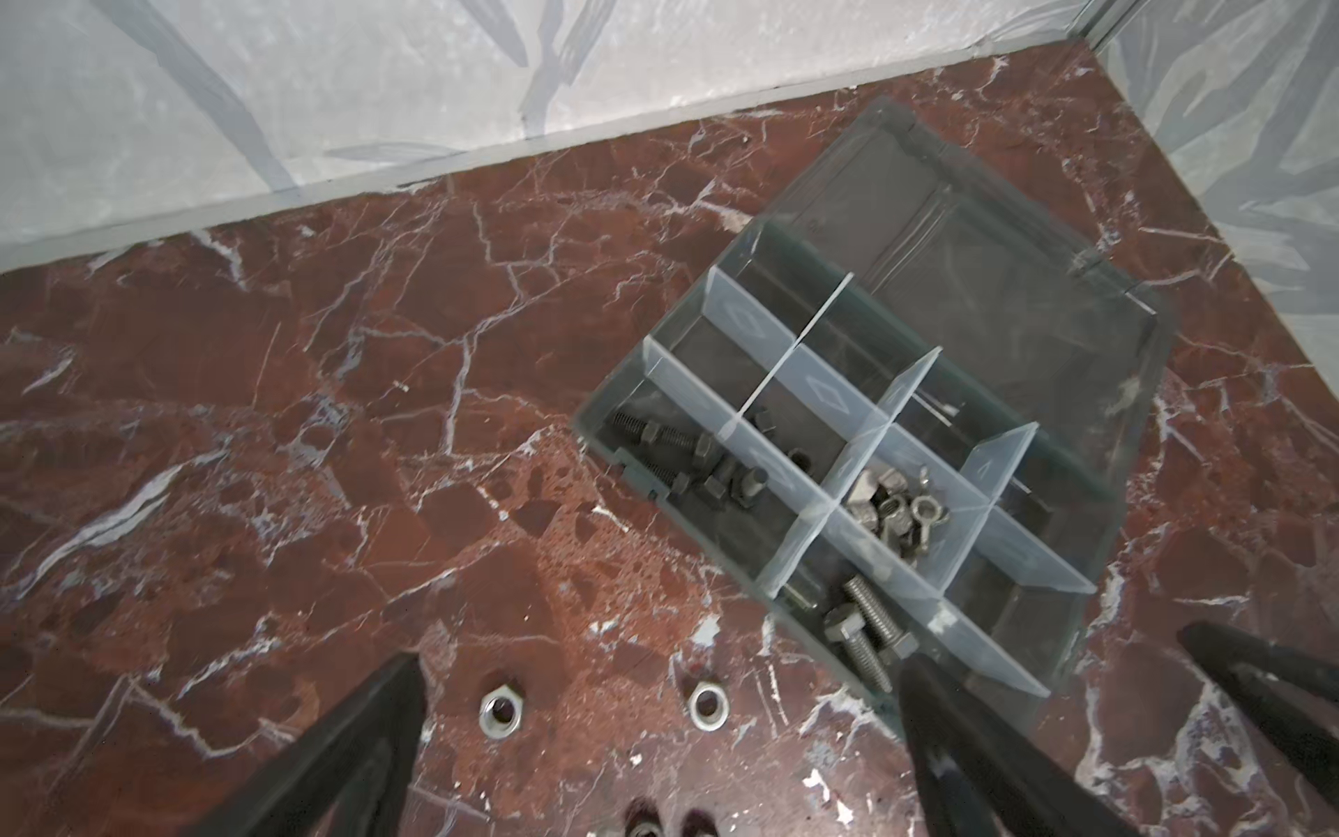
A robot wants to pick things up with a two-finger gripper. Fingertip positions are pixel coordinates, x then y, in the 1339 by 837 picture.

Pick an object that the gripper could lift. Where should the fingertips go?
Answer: [[677, 727], [734, 677]]

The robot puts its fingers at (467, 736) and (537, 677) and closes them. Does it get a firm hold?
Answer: Yes

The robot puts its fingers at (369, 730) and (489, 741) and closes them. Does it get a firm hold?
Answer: No

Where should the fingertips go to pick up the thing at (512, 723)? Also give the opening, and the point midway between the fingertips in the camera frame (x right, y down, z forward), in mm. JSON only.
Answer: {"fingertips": [[479, 677], [530, 739]], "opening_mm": 45, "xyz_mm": [-95, 160, 276]}

